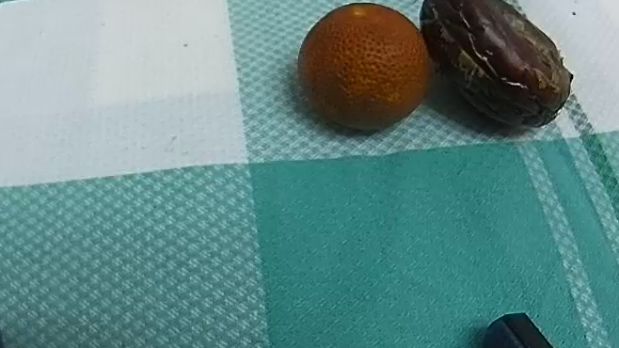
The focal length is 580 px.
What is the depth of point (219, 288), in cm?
11.8
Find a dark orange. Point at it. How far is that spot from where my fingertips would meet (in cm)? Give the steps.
Where the fingertips would meet: pixel (234, 310), depth ≈ 13.1 cm
Dark orange: pixel (363, 69), depth ≈ 12.5 cm
Ahead = object depth - fingertip depth = 12.5 - 13.1 = -0.6 cm
Right of the fingertips ≈ 2.8 cm
Down from the fingertips ≈ -5.5 cm
Straight-line distance = √(ahead² + right² + down²) = √((-0.6)² + 2.8² + (-5.5)²) = 6.2 cm
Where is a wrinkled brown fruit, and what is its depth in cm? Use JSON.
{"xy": [495, 56], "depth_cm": 12.4}
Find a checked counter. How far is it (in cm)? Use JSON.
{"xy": [103, 252], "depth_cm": 12.4}
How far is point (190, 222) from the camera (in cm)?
12.8
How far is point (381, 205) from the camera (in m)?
0.128
